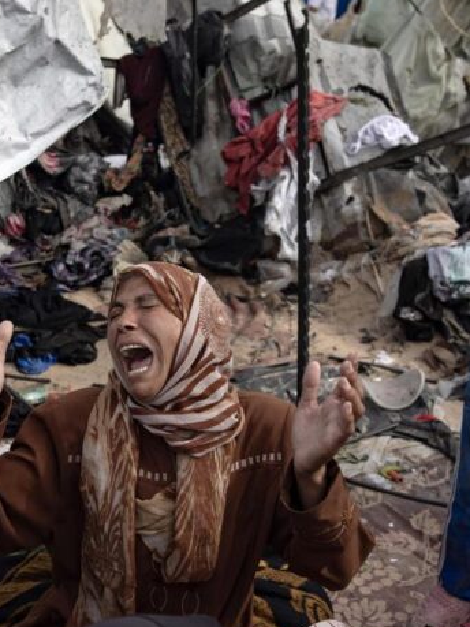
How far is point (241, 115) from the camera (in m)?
7.81
